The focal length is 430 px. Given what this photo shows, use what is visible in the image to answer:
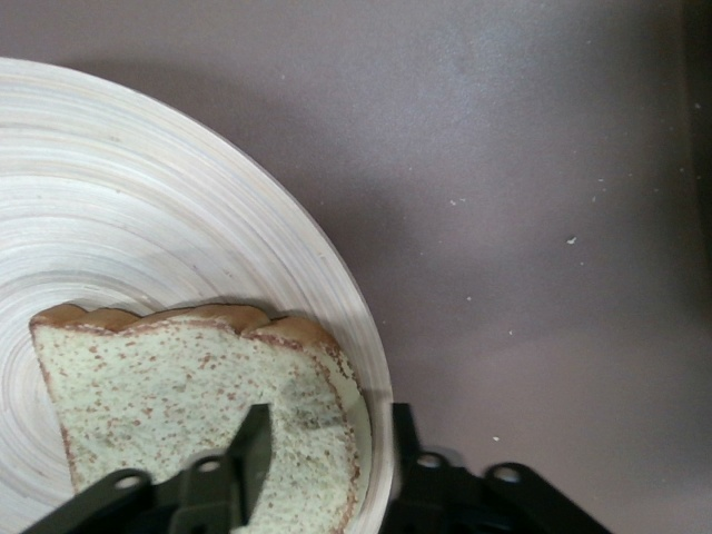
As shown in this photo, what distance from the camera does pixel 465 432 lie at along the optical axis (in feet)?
0.73

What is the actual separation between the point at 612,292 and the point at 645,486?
0.12m

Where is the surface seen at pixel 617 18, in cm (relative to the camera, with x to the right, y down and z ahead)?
(10.7, -10.3, 17.6)

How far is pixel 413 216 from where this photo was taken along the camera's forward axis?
19.6cm

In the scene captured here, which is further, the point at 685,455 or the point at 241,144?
the point at 685,455

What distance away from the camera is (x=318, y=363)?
0.16 meters

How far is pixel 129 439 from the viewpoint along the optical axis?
0.611 feet

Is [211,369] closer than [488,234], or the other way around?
[211,369]

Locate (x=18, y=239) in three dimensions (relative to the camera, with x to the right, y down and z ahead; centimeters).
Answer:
(-14.7, -1.3, 18.4)

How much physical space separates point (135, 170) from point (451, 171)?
130mm

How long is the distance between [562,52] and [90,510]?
0.729 ft

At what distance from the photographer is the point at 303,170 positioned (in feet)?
0.63

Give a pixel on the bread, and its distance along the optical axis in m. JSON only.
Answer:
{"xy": [167, 388], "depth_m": 0.178}

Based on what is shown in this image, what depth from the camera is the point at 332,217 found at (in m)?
0.20

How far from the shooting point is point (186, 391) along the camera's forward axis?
0.18 meters

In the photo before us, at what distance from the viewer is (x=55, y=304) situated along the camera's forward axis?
196mm

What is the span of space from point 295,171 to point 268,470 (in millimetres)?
122

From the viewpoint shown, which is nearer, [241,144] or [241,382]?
[241,382]
